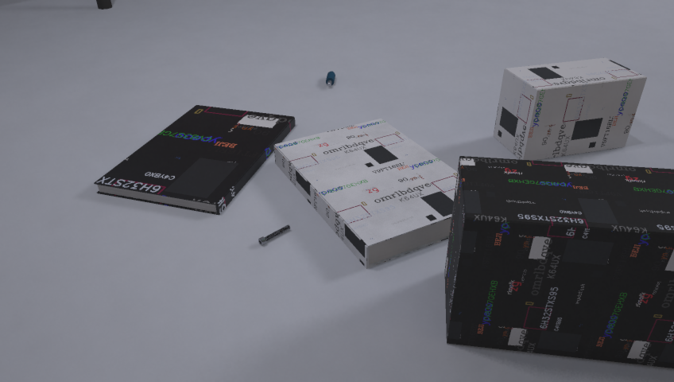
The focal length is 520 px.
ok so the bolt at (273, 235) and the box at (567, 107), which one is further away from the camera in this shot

The box

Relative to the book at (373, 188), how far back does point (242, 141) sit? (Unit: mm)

About 99 millimeters

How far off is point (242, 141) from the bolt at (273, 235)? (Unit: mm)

About 160 millimeters

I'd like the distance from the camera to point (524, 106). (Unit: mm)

About 503 millimeters

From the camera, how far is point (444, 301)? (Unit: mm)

About 361 millimeters

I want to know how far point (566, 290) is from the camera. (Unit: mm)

About 292 millimeters

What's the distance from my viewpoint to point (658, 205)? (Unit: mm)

About 283 millimeters

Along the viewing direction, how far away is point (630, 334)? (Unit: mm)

About 302 millimeters

